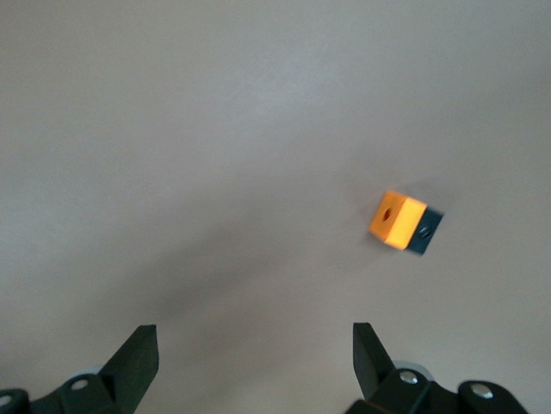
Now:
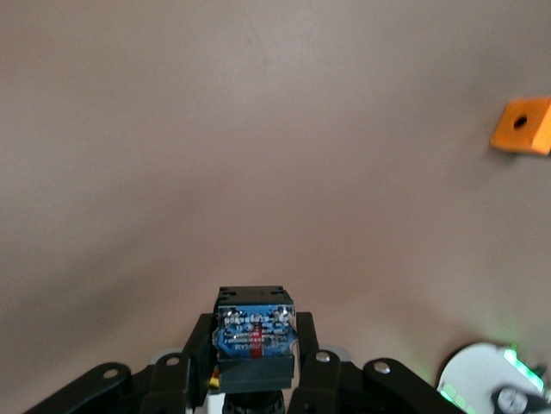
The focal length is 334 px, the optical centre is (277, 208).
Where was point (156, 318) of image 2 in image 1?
[45, 362]
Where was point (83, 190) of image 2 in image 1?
out of view
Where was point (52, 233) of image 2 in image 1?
out of view
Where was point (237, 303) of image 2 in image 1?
moved
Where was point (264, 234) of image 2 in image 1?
[143, 297]
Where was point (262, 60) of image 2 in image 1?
[137, 149]
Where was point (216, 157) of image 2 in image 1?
[97, 228]
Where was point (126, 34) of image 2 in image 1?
[19, 126]
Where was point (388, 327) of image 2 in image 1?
[270, 393]
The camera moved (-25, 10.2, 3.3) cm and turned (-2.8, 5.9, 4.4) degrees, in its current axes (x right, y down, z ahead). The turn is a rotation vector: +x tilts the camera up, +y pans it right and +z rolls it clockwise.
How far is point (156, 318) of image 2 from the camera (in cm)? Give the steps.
In image 1: (45, 362)
Lens distortion: small
With the camera's turn undone = (45, 362) rotated by (2.8, -5.9, -4.4) degrees = (9, 373)
Disparity in x = 9 − 156 = -147 px
Pixels from centre = 9 − 277 = -268 px
Depth = (focal length × move right − pixels from centre × move ahead) / disparity = (334 × (-25) − (-268) × 3.3) / (-147) = (-8350 − (-884.4)) / (-147) = -7465.6 / (-147) = 50.8 cm
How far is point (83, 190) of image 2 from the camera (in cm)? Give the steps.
In image 1: out of view, so can't triangulate
Estimated depth ≈ 43.8 cm
